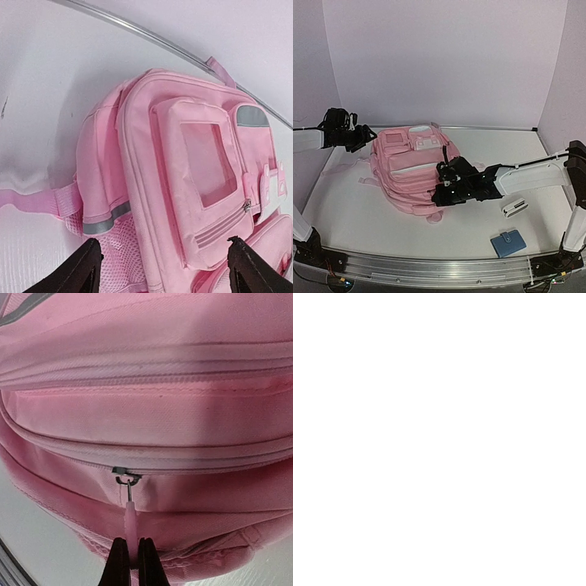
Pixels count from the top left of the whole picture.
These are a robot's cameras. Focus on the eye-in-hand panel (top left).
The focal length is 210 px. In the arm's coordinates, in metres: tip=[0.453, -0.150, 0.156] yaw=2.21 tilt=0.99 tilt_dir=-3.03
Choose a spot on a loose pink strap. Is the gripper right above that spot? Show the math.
Loose pink strap: at (35, 202)
Spot straight below the gripper: (116, 236)
Offset right in the image ≈ -0.058 m
Offset up in the image ≈ 0.021 m
Image right, in the arm's axes = (cos(yaw), sin(yaw)) = (cos(2.21), sin(2.21)) = (-0.597, 0.803)
Image up, in the arm's axes = (-sin(yaw), cos(yaw)) = (-0.803, -0.597)
Move = offset right × image right + offset up × image up = -0.058 × (-0.597, 0.803) + 0.021 × (-0.803, -0.597) = (0.018, -0.059) m
Goal = tip + move = (0.453, -0.150) + (0.018, -0.059) = (0.471, -0.209) m
Distance to move = √(0.018² + (-0.059)²) = 0.062 m
Lined up (within 0.02 m)? 0.062 ≥ 0.02, so no
